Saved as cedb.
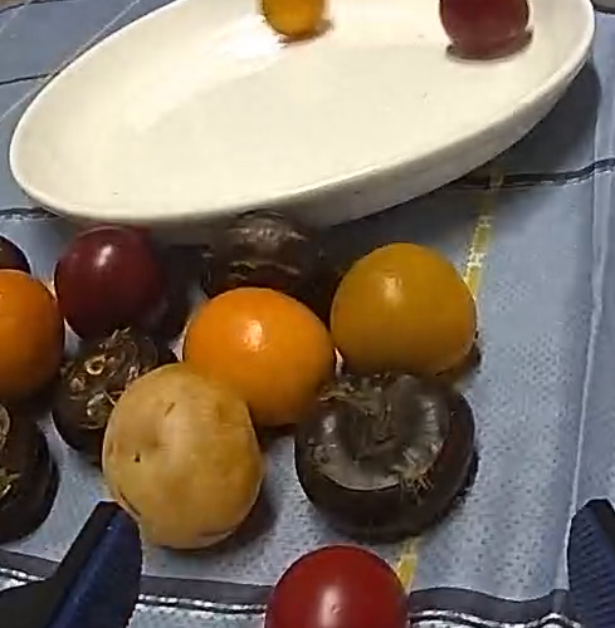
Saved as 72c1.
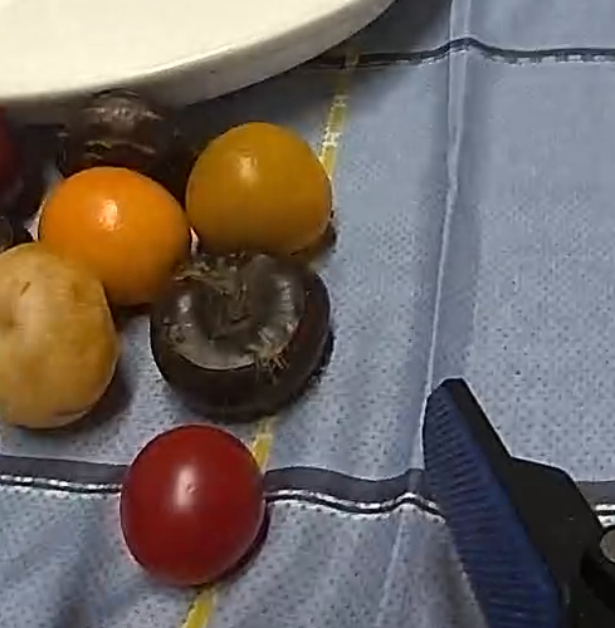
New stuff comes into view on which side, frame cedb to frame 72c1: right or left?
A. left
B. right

B

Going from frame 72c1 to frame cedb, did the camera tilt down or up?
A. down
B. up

B

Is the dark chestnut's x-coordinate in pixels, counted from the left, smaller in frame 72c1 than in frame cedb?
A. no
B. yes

B

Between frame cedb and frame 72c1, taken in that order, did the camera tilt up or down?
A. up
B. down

B

